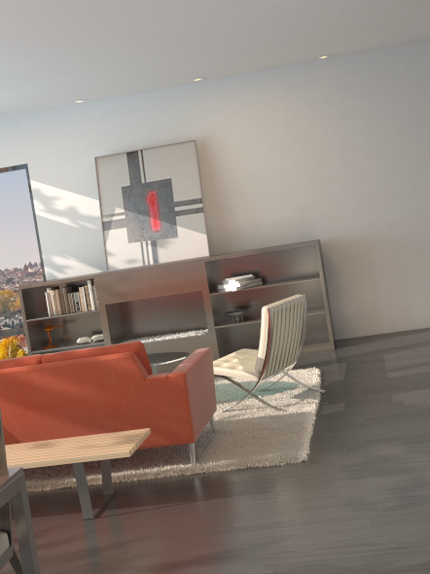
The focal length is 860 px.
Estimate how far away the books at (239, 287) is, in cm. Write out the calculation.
Edge pixels: (217, 289), (261, 283)
True size ≈ 48.3 cm
Apparent size = √((261 - 217)² + (289 - 283)²) = 44 px
Depth = focal length × true size / apparent size = 860 × 48.3 / 44 = 944.0 cm
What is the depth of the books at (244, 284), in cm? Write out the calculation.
Edge pixels: (217, 285), (262, 284)
True size ≈ 49.5 cm
Apparent size = √((262 - 217)² + (285 - 284)²) = 45 px
Depth = focal length × true size / apparent size = 860 × 49.5 / 45 = 946.0 cm
